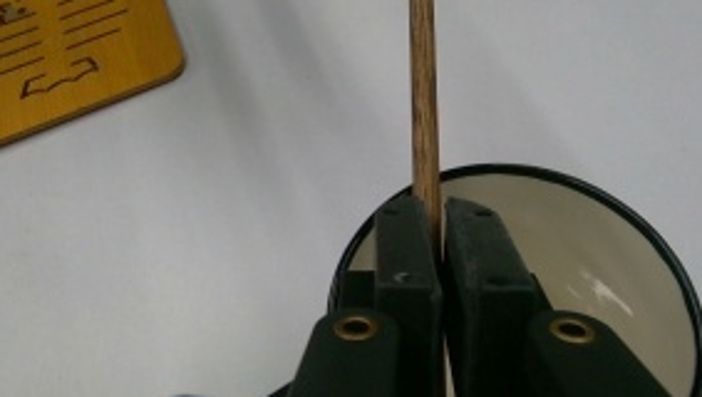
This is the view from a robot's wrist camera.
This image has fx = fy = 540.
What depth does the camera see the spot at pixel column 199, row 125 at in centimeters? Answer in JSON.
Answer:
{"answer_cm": 30.1}
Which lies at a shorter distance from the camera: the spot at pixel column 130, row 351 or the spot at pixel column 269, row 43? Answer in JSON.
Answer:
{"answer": "spot at pixel column 130, row 351"}
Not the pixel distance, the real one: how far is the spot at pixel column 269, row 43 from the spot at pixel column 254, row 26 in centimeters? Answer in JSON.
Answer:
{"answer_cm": 1.9}
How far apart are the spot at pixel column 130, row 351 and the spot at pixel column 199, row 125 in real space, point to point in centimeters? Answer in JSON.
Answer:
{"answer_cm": 12.4}
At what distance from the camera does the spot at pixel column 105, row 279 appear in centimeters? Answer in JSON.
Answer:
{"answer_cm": 26.0}
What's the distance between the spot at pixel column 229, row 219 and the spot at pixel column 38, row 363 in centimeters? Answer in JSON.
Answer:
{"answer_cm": 10.3}
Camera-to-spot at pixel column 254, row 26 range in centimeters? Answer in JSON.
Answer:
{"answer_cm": 33.5}
